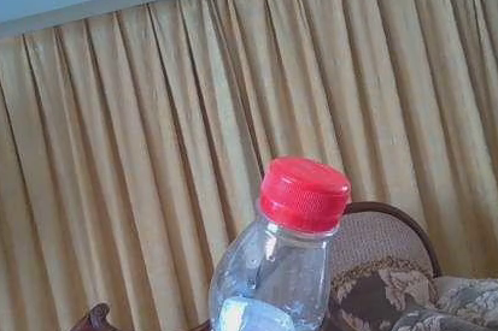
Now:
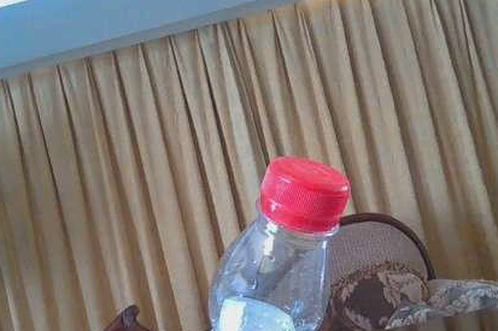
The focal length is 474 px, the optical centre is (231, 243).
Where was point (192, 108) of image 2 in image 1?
[172, 85]
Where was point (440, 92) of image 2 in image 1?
[446, 69]
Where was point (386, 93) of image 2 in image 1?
[387, 70]
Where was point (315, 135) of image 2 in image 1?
[308, 116]
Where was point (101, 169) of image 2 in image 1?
[72, 151]
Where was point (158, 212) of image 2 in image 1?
[135, 199]
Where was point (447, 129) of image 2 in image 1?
[453, 111]
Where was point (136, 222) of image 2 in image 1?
[110, 210]
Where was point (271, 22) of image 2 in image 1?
out of view
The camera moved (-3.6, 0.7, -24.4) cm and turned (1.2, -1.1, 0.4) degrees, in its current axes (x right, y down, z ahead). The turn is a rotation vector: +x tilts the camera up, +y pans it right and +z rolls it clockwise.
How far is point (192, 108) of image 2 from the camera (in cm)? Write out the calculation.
Same point in image 1: (172, 85)
Lens distortion: small
With the camera's turn undone = (172, 85) rotated by (-1.2, 1.1, -0.4) degrees = (181, 97)
Disparity in x = 181 - 192 = -11 px
Pixels from centre = 181 - 231 = -50 px
Depth = (focal length * move right - pixels from centre * move ahead) / disparity = (474 * (-3.6) - (-50) * (-24.4)) / (-11) = (-1706.4 - 1220) / (-11) = -2926.4 / (-11) = 266.0 cm
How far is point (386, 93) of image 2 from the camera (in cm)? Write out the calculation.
Same point in image 1: (387, 70)
Lens distortion: small
With the camera's turn undone = (387, 70) rotated by (-1.2, 1.1, -0.4) degrees = (395, 79)
Disparity in y = 79 - 93 = -14 px
Pixels from centre = 79 - 243 = -164 px
Depth = (focal length * move down - pixels from centre * move ahead) / disparity = (474 * 0.7 - (-164) * (-24.4)) / (-14) = (331.8 - 4001.6) / (-14) = -3669.8 / (-14) = 262.1 cm
